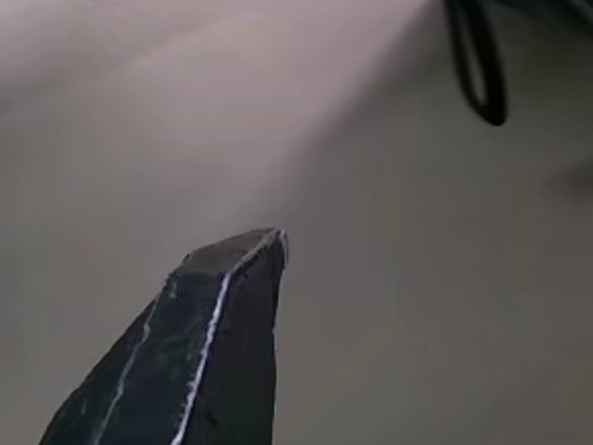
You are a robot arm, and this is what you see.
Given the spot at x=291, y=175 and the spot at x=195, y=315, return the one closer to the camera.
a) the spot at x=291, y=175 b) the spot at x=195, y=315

b) the spot at x=195, y=315

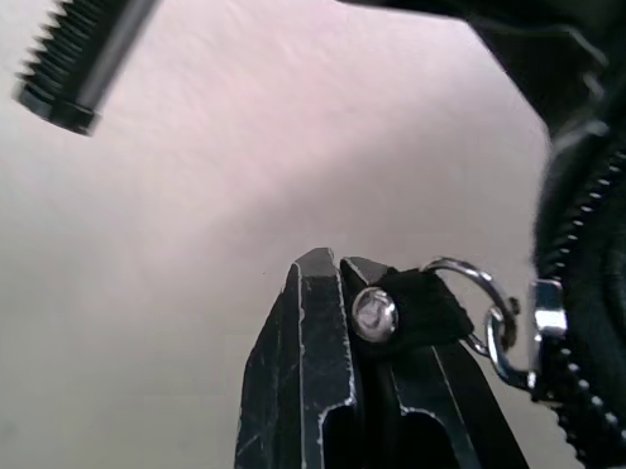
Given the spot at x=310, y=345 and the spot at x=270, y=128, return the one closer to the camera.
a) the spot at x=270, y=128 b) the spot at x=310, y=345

b) the spot at x=310, y=345

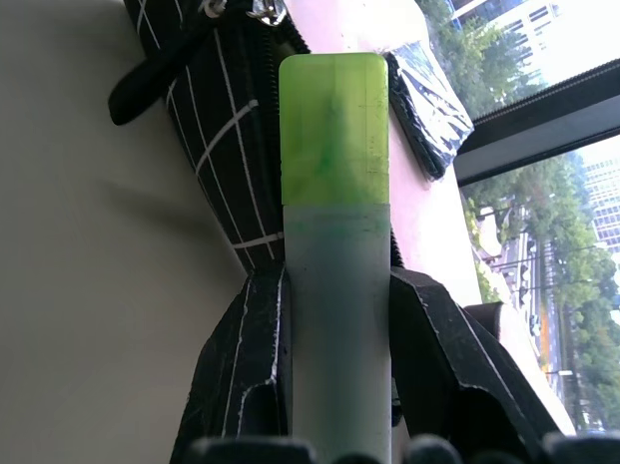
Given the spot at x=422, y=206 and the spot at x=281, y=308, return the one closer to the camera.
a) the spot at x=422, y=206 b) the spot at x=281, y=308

b) the spot at x=281, y=308

